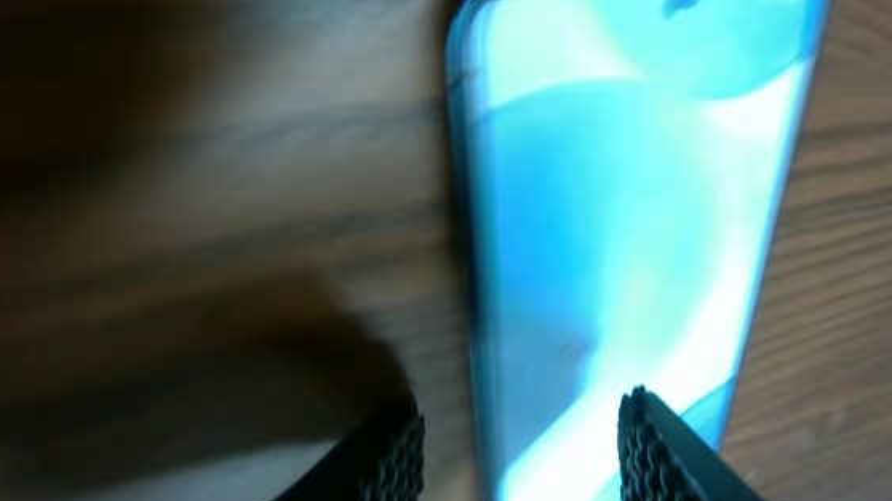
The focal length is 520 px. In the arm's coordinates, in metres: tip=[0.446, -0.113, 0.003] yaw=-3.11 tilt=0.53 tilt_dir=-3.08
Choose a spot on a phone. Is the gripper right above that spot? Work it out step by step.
Phone: at (630, 64)
Spot straight below the gripper: (486, 396)
Error right in the image ≈ 0.026 m
Error up in the image ≈ 0.060 m
Image right, in the arm's axes = (cos(yaw), sin(yaw)) = (cos(-3.11), sin(-3.11)) = (-1.000, -0.032)
Image up, in the arm's axes = (-sin(yaw), cos(yaw)) = (0.032, -1.000)
Move = error right * image right + error up * image up = 0.026 * (-1.000, -0.032) + 0.060 * (0.032, -1.000) = (-0.024, -0.061) m
New position = tip + move = (0.446, -0.113) + (-0.024, -0.061) = (0.422, -0.174) m
Distance to move = sqrt((-0.024)^2 + (-0.061)^2) = 0.066 m
Lined up (within 0.02 m)? 0.066 >= 0.02, so no
